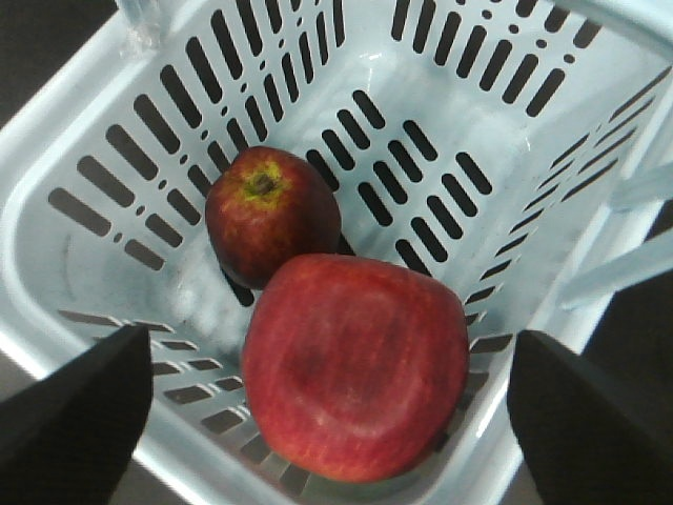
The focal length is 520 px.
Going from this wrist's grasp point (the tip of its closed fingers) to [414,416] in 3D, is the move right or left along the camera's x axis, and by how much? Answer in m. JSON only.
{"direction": "right", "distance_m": 0.024}

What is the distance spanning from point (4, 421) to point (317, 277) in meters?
0.124

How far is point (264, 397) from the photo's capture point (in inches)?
7.07

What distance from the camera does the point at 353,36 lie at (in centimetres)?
31.9

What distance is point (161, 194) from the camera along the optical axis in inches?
10.15

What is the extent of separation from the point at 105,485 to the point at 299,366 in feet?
0.281

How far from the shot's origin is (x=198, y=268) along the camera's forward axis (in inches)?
12.24

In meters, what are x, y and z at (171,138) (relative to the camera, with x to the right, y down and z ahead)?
(-0.079, -0.045, 0.247)

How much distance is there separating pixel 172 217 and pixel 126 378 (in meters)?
0.183

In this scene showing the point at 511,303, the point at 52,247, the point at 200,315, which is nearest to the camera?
the point at 52,247

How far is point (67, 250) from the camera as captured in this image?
210 mm

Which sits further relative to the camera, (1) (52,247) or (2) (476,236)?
(2) (476,236)

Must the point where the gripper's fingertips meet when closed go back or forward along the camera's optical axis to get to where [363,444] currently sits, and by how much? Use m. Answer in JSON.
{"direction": "forward", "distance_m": 0.047}

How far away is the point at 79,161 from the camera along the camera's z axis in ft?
0.655

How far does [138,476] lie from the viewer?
10.80 inches

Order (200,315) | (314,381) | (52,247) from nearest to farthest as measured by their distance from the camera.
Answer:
1. (314,381)
2. (52,247)
3. (200,315)

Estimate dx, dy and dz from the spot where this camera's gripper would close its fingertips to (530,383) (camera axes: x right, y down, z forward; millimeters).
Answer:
(39, 1, -10)

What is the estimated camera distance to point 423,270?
321mm

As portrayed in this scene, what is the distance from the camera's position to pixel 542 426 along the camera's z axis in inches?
4.15

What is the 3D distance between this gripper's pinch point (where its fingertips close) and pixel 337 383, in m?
0.056

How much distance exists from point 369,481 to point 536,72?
9.34 inches

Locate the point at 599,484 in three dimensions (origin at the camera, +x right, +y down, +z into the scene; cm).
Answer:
(4.2, 4.1, 8.6)

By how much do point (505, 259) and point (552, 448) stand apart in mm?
189

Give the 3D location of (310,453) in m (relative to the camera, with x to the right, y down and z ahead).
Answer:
(-0.010, 0.072, 0.172)

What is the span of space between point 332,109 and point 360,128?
2.2 cm

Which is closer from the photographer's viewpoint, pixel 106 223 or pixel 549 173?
pixel 106 223

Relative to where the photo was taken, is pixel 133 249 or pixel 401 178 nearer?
pixel 133 249
